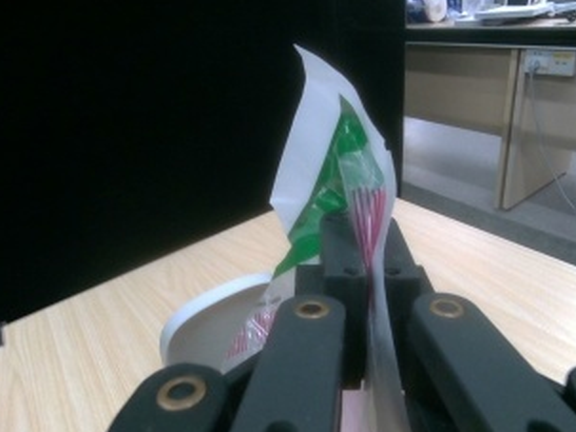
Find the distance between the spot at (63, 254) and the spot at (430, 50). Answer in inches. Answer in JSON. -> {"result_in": 64.1}
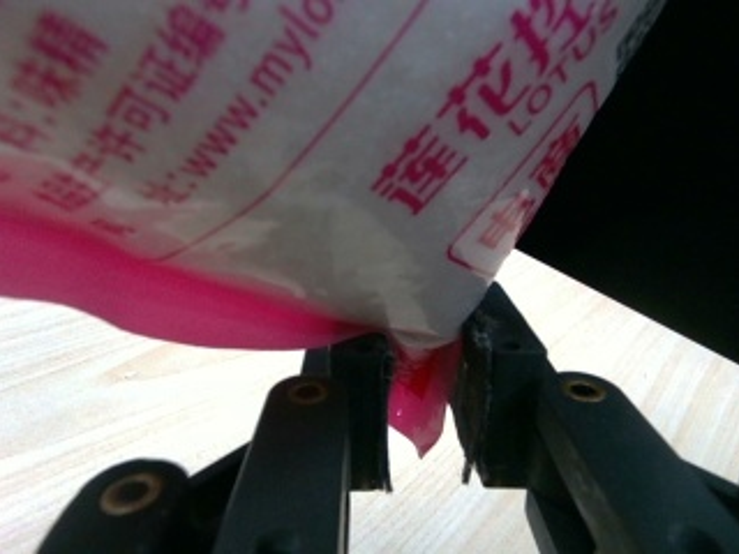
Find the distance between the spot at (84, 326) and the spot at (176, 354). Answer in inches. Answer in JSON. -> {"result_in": 1.4}
